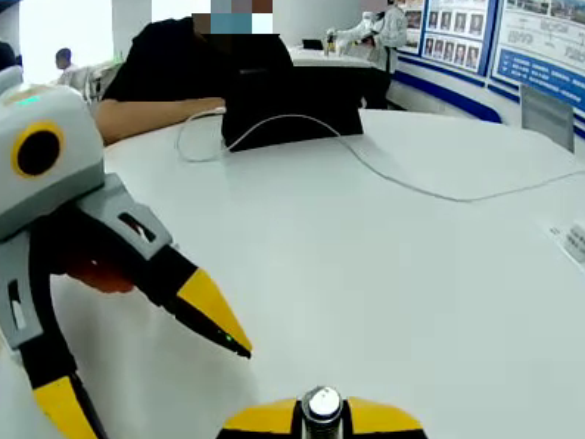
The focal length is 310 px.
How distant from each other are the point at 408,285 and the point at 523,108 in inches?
50.23

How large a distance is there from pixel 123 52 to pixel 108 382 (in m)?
4.62

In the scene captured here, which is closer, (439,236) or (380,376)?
(380,376)

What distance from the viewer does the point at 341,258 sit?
247 millimetres

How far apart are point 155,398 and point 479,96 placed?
3032 mm

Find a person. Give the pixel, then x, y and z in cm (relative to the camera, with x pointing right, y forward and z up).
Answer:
(214, 53), at (-17.4, 59.2, 36.1)

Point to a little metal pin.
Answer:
(320,404)

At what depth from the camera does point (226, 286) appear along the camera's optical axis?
222 mm

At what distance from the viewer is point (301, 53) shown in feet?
7.32

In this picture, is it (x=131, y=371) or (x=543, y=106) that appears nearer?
(x=131, y=371)

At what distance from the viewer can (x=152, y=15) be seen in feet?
10.49

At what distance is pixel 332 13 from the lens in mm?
3674

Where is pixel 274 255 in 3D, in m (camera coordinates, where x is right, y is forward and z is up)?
(-0.014, 0.250, -0.029)

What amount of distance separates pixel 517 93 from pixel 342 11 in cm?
287.3

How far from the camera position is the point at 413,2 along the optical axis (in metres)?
2.90

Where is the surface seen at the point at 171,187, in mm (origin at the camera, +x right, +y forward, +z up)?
(-145, 353, 40)

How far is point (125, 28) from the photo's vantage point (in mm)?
3187

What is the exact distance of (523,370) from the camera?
14.9 cm

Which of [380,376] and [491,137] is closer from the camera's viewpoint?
[380,376]
